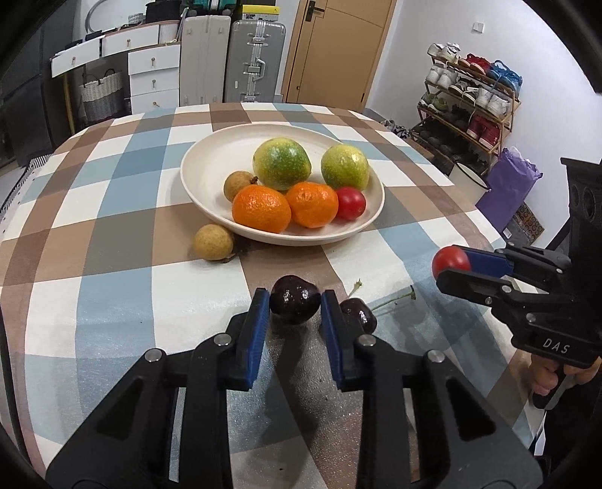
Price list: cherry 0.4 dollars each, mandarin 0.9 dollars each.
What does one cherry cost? 0.4 dollars
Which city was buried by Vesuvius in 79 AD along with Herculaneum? Pompeii was buried by the eruption of Vesuvius in 79 AD.
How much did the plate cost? Can't tell from the photo.
Between the point at x=133, y=267 and the point seen at x=112, y=308, what's closest to the camera? Answer in JSON. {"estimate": "point seen at x=112, y=308"}
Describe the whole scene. A black gripper with blue-lined jaws holds a dark cherry above a table with a checkered cloth, while a second gripper on the right holds a small red round item. A pale plate of fruit sits on the table, with another dark cherry and a small brownish round fruit beside it. In the background are suitcases, white drawers, a wooden door and a rack full of shoes.
Which is the far one, the point at x=308, y=53 or the dark cherry seen at x=294, y=304? Answer in JSON. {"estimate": "point at x=308, y=53"}
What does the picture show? Two black grippers are picking up small round items at a checkered table with a plate of fruit on it.
What depth does the camera see the point at x=392, y=163 at (centimetres)? Answer in JSON. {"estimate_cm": 37.5}
